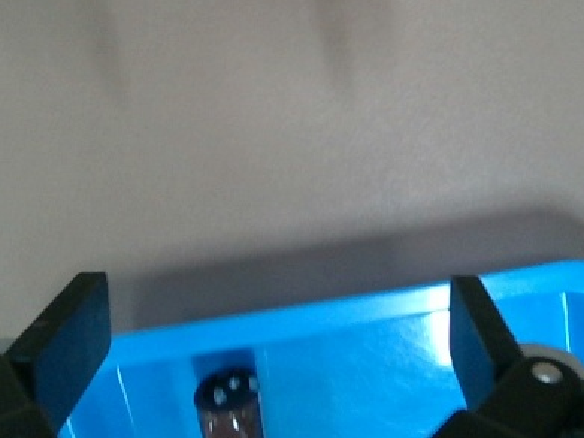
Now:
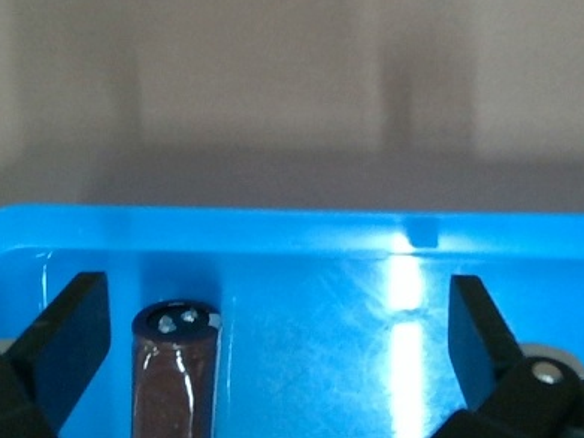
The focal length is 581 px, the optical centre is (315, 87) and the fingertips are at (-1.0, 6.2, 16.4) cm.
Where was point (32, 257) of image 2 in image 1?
[107, 375]
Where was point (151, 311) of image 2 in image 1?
[205, 385]
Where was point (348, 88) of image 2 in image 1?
[327, 192]
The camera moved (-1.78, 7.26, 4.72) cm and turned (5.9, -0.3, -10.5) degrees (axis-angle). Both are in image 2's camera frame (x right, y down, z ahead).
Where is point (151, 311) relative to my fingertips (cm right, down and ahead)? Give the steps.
Same point in image 1: (205, 385)
Lens distortion: small
With the camera's turn undone = (205, 385) rotated by (-5.9, 0.3, 10.5) degrees = (141, 437)
Shift in y = 437 - 311 = 126 px
Pixels from centre = 437 - 87 = 350 px
Depth = (focal length · move down - pixels from centre · move ahead) / shift = (581 · 7.26 - 350 · 4.72) / 126 = (4218.06 - 1652) / 126 = 2566.06 / 126 = 20.4 cm
Right of the camera = (x - centre x) · depth / focal length = (151 - 315) · 20.4 / 581 = -5.8 cm
Down from the camera = (y - centre y) · depth / focal length = (311 - 87) · 20.4 / 581 = 7.9 cm
From the fingertips = (right, down, depth) - fingertips = (-5.8, 7.9, 20.4) - (-1.0, 6.2, 16.4) = (-4.8, 1.7, 4.0) cm
Between the fingers? no
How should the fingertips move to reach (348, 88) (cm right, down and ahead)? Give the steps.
Same point in image 1: (327, 192)
Lens distortion: small
With the camera's turn undone = (327, 192) rotated by (-5.9, 0.3, 10.5) degrees = (305, 256)
Shift in y = 256 - 88 = 168 px
Pixels from centre = 256 - 87 = 169 px
Depth = (focal length · move down - pixels from centre · move ahead) / shift = (581 · 7.26 - 169 · 4.72) / 168 = (4218.06 - 797.68) / 168 = 3420.38 / 168 = 20.4 cm
Right of the camera = (x - centre x) · depth / focal length = (348 - 315) · 20.4 / 581 = 1.2 cm
Down from the camera = (y - centre y) · depth / focal length = (88 - 87) · 20.4 / 581 = 0.0 cm
From the fingertips = (right, down, depth) - fingertips = (1.2, 0.0, 20.4) - (-1.0, 6.2, 16.4) = (2.2, -6.2, 4.0) cm
Between the fingers? no
